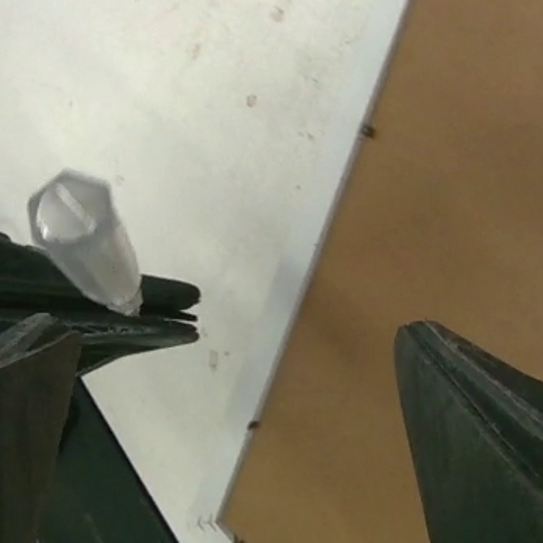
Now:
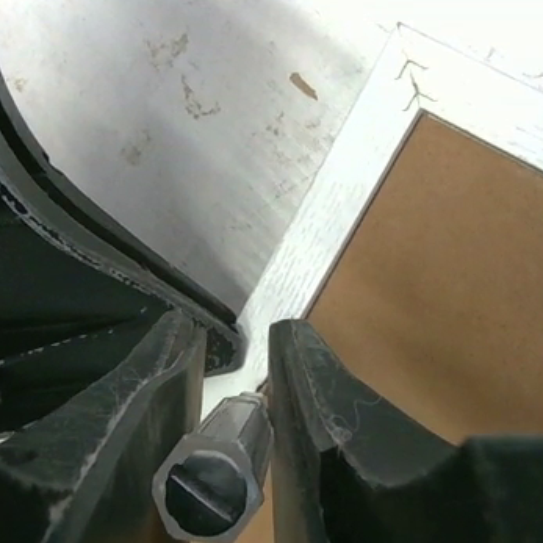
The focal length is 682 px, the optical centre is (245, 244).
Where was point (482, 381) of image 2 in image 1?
[515, 71]
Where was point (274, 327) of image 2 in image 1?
moved
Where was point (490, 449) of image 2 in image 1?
on the gripper
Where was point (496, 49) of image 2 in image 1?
out of view
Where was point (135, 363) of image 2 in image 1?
on the gripper
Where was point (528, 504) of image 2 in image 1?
on the gripper
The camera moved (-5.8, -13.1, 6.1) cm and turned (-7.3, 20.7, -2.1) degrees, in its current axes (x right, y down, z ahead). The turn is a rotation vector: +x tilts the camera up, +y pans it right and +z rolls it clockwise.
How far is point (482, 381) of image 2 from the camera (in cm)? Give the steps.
Same point in image 1: (515, 71)
Lens distortion: small
Corrected for the turn = (515, 71) rotated by (7.3, -20.7, 2.1) degrees = (268, -4)
Shift in y = -4 − 381 = -385 px
Pixels from centre = -4 − 244 = -248 px
Depth = (focal length × move down − pixels from centre × move ahead) / shift = (682 × (-13.1) − (-248) × 6.1) / (-385) = (-8934.2 − (-1512.8)) / (-385) = -7421.4 / (-385) = 19.3 cm
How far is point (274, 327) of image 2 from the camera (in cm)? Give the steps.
Same point in image 1: it moved, so can't triangulate
Depth ≈ 13.2 cm
